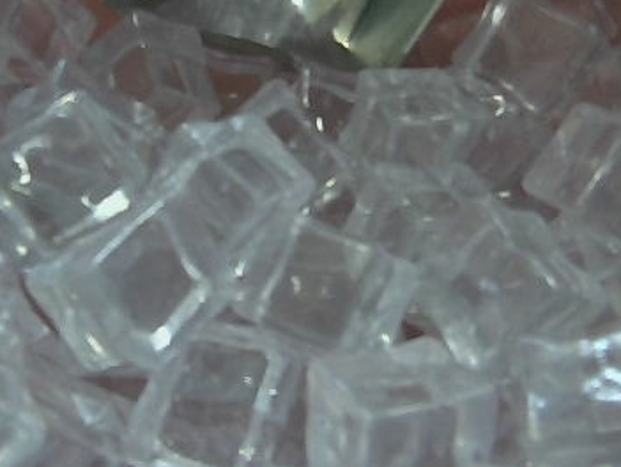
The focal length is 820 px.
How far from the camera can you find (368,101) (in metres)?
0.18

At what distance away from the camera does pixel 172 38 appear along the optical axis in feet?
0.57

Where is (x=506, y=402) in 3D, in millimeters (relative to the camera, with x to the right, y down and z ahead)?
(35, 30, 154)

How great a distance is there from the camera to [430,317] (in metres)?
0.16

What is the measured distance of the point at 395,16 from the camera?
165 millimetres

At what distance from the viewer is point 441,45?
0.20 metres

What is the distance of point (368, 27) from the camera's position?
16.8cm

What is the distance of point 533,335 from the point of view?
163 mm

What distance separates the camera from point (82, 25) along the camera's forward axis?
0.559 ft

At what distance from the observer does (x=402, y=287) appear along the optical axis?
6.22 inches
